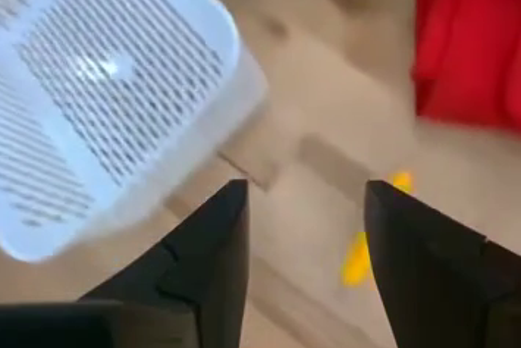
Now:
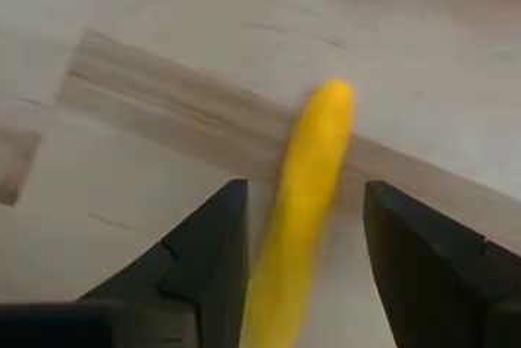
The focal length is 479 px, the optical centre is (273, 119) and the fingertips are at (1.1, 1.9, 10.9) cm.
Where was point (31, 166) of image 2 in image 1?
[276, 178]
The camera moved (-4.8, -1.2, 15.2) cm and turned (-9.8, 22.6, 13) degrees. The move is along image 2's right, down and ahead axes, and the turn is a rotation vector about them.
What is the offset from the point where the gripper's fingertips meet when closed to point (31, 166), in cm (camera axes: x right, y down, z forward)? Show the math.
In image 1: (276, 178)
Lens distortion: small
Without the rotation = (276, 178) rotated by (9.8, -22.6, -13) degrees = (84, 117)
Shift in x = 84 − 31 = 53 px
Pixels from centre = 84 − 273 = -189 px
Depth = (focal length × move right − pixels from centre × move ahead) / shift = (479 × (-4.8) − (-189) × 15.2) / 53 = (-2299.2 − (-2872.8)) / 53 = 573.6 / 53 = 10.8 cm
Right of the camera = (x − centre x) × depth / focal length = (31 − 273) × 10.8 / 479 = -5.5 cm
Down from the camera = (y − centre y) × depth / focal length = (166 − 119) × 10.8 / 479 = 1.1 cm
Offset = (right, down, depth) − fingertips = (-5.5, 1.1, 10.8) − (1.1, 1.9, 10.9) = (-6.6, -0.8, -0.1) cm
Would the fingertips close on that exact spot? no
